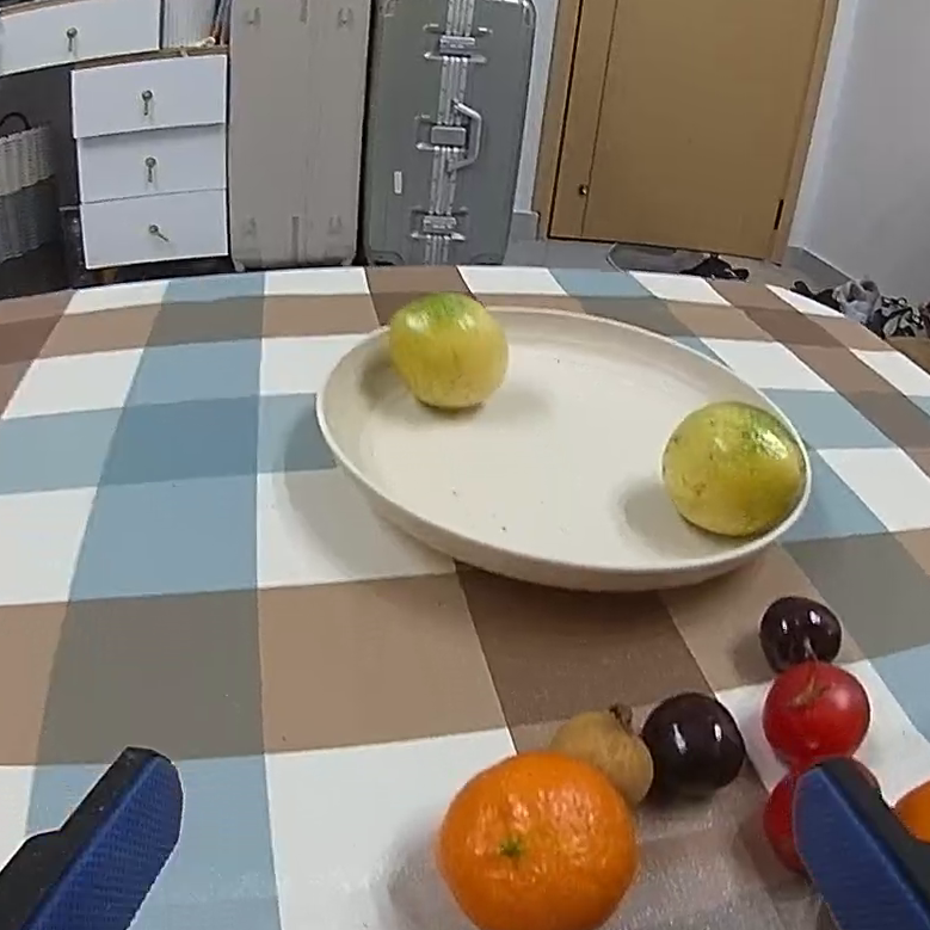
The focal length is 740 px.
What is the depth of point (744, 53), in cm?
203.4
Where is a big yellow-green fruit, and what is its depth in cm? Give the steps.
Location: (442, 342)
Endpoints: (414, 300), (485, 400)
Size in pixels = √((485 − 414)² + (400 − 300)²) = 123 px
Real size ≈ 6.0 cm
Distance = focal length × real size / size in pixels = 740 × 6.0 / 123 = 36.1 cm
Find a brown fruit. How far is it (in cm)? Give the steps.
Location: (601, 740)
Endpoints: (573, 717), (652, 771)
Size in pixels = √((652 − 573)² + (771 − 717)²) = 96 px
Real size ≈ 2.7 cm
Distance = focal length × real size / size in pixels = 740 × 2.7 / 96 = 20.8 cm
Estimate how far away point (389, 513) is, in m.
0.271
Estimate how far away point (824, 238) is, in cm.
243.4
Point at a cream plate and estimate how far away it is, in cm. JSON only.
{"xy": [541, 481], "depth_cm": 33.4}
